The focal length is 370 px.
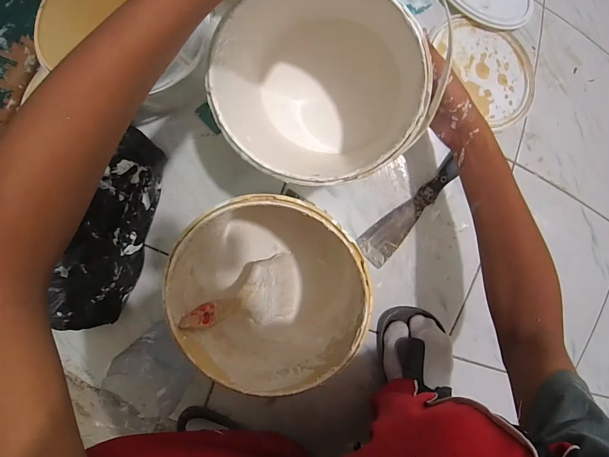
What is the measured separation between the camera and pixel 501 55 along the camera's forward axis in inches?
17.96

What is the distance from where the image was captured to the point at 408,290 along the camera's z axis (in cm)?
49.8

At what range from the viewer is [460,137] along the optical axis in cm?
36.0

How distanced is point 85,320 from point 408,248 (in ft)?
1.522

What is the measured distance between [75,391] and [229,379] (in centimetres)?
41.1

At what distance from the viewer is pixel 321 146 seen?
1.407ft

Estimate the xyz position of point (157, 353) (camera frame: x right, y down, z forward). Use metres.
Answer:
(-0.192, 0.166, 0.444)

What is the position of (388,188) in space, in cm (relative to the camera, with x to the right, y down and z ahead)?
(11.1, -5.3, 48.4)

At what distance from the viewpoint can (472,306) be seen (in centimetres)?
49.9

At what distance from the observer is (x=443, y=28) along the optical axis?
45.2cm

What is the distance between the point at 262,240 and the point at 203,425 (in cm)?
30.5

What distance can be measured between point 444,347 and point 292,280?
0.230 metres

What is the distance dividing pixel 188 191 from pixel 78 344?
326 millimetres

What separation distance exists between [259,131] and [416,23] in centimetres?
23.2

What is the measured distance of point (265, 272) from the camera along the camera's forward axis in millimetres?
437

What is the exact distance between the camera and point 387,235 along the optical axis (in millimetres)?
489

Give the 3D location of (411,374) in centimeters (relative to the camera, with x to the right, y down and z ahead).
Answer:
(14.5, 19.3, 45.5)

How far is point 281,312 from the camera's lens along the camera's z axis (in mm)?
469
